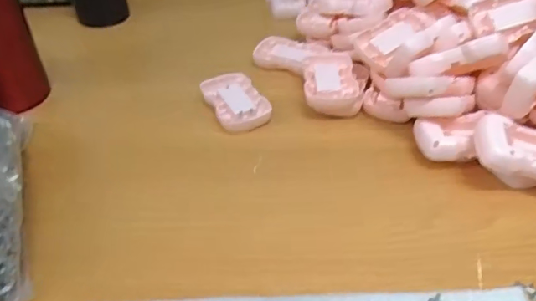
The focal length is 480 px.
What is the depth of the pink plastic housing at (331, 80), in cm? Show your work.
Opposite edges: (303, 77), (368, 77)
Actual span ≈ 7.1 cm
Apparent span = 368 − 303 = 65 px
Depth = focal length × actual span ÷ apparent span = 480 × 7.1 ÷ 65 = 52.4 cm
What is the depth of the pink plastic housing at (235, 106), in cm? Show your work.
Opposite edges: (220, 75), (255, 128)
Actual span ≈ 6.8 cm
Apparent span = √((255 − 220)² + (128 − 75)²) = 64 px
Depth = focal length × actual span ÷ apparent span = 480 × 6.8 ÷ 64 = 51.0 cm
